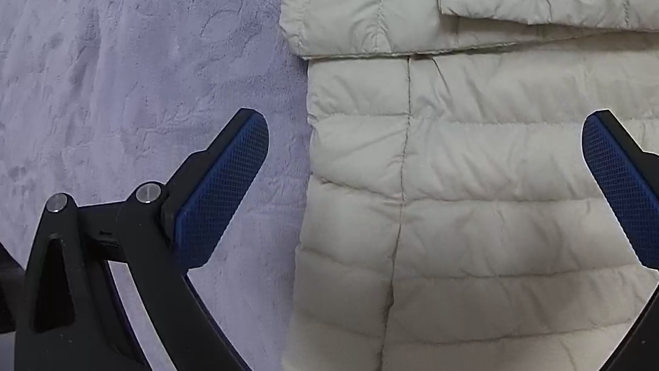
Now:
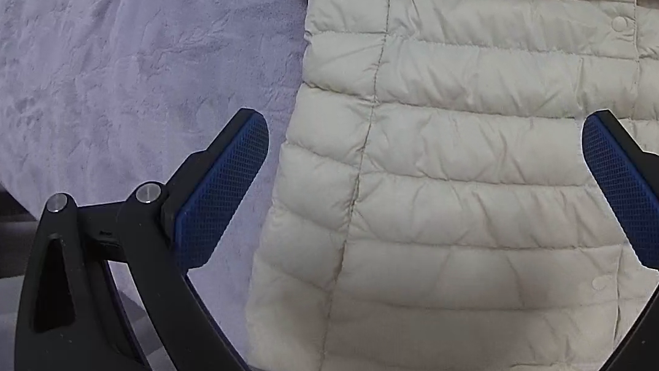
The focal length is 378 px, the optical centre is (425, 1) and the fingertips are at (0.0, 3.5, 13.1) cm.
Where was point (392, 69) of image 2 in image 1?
[421, 161]
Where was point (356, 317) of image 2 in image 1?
out of view
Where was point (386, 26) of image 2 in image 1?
[408, 105]
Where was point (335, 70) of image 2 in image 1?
[350, 166]
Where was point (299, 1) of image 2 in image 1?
[296, 71]
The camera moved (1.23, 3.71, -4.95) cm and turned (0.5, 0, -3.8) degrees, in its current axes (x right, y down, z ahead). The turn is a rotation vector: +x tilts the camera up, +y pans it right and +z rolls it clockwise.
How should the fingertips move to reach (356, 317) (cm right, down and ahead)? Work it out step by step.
In image 1: out of view, so can't triangulate
Depth by eye ≈ 15.2 cm
Right of the camera ≈ -3.8 cm
Down from the camera ≈ 17.5 cm
Offset = (right, down, depth) − fingertips = (-3.8, 17.5, 15.2) − (0.0, 3.5, 13.1) = (-3.8, 14.0, 2.1) cm
Between the fingers? no
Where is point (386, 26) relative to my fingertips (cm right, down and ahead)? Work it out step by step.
In image 1: (408, 105)
Lens distortion: small
Without the rotation = (408, 105) rotated by (-0.5, 0, 3.8) degrees = (401, 107)
Shift in y = 107 − 26 = 81 px
Pixels from centre = 107 − 1 = 106 px
Depth = (focal length × move down − pixels from centre × move ahead) / shift = (378 × 3.71 − 106 × (-4.95)) / 81 = (1402.38 − (-524.7)) / 81 = 1927.08 / 81 = 23.8 cm
Right of the camera = (x − centre x) × depth / focal length = (386 − 425) × 23.8 / 378 = -2.5 cm
Down from the camera = (y − centre y) × depth / focal length = (26 − 1) × 23.8 / 378 = 1.6 cm
Offset = (right, down, depth) − fingertips = (-2.5, 1.6, 23.8) − (0.0, 3.5, 13.1) = (-2.5, -1.9, 10.7) cm
Between the fingers? no
